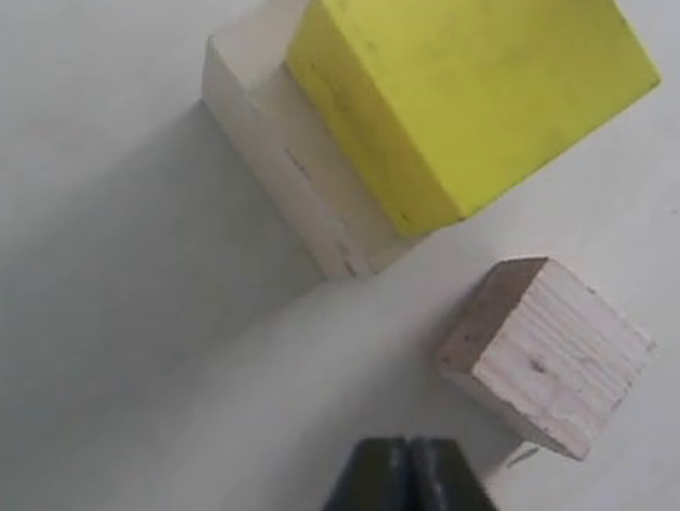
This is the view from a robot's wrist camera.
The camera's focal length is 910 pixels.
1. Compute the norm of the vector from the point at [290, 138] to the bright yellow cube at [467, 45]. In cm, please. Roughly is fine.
7 centimetres.
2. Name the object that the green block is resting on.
That block is yellow; it's on a pale block.
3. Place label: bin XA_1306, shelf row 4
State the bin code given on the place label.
The bin code is XA_1306.
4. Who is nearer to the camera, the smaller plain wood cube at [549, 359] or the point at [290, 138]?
The point at [290, 138].
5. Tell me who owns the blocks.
Can't tell from the photo.
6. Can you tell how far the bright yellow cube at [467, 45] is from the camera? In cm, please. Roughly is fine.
20 centimetres.
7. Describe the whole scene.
A bright yellow block rests on top of a pale block on a light surface, with a smaller pale wooden block sitting separately nearby. Soft shadows fall across the surface to the left of the blocks. A dark, blurry shape, probably part of the gripper, shows at the bottom edge.
